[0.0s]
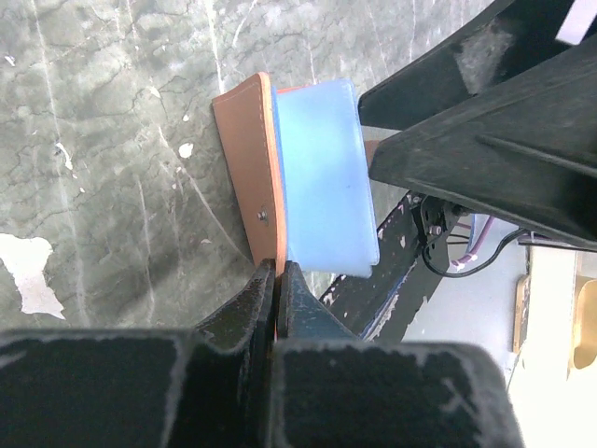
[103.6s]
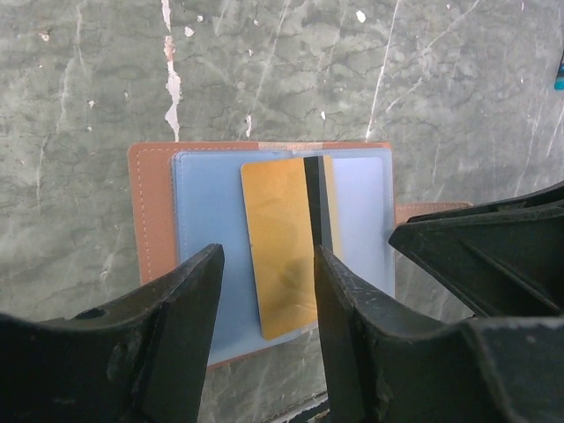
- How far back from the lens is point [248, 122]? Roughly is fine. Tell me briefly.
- Looks like 0.17 m.
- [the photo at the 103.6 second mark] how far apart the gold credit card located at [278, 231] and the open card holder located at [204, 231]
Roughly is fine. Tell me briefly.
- My estimate is 0.04 m.
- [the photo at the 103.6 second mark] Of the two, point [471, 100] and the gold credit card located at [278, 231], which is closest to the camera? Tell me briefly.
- The gold credit card located at [278, 231], it seems.
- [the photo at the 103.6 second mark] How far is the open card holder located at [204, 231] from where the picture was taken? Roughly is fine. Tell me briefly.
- About 0.15 m.
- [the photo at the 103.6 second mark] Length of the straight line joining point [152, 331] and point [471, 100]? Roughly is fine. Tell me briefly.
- The distance is about 0.30 m.
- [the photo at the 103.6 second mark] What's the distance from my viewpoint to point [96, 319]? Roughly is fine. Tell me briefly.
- Somewhere near 0.07 m.
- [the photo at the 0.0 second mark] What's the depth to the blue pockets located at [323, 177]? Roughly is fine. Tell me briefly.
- 0.14 m, roughly.
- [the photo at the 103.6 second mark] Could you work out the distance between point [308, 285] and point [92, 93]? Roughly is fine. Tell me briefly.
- Roughly 0.13 m in a straight line.
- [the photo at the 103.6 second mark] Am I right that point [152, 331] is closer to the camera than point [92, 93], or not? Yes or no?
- yes
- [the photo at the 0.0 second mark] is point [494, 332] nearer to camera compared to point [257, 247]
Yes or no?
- no
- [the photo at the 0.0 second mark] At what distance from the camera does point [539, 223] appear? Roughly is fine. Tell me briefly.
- 0.12 m, roughly.
